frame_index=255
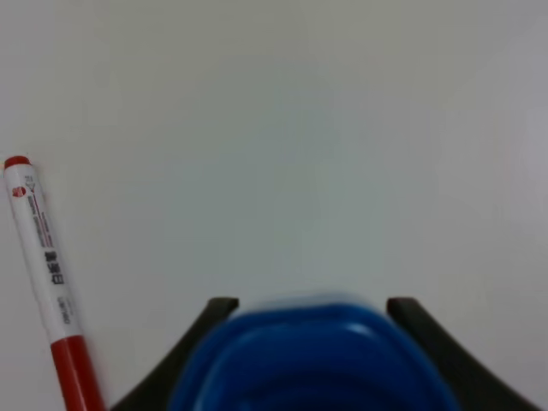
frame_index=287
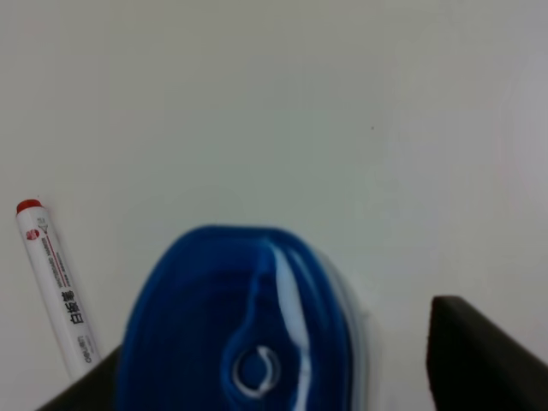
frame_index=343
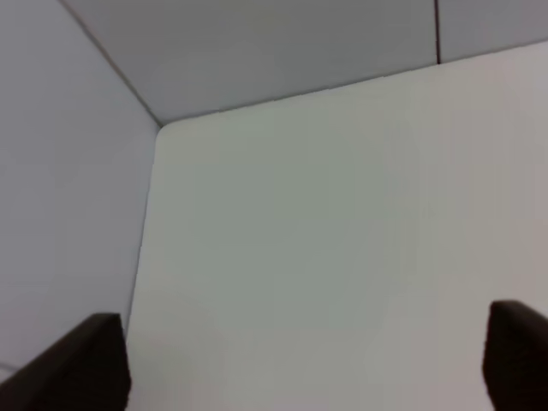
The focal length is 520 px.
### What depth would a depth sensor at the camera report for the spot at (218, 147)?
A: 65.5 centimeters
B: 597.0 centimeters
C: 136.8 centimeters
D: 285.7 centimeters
A

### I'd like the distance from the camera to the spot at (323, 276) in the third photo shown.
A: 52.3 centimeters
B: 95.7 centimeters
A

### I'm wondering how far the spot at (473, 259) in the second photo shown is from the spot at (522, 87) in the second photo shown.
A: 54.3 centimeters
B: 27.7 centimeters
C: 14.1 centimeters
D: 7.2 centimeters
D

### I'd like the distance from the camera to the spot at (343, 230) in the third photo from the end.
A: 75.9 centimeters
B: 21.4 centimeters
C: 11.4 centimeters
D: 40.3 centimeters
B

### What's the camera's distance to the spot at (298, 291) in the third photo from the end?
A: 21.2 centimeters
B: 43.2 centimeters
A

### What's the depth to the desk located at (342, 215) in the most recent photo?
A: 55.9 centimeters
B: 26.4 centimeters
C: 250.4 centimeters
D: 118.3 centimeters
A

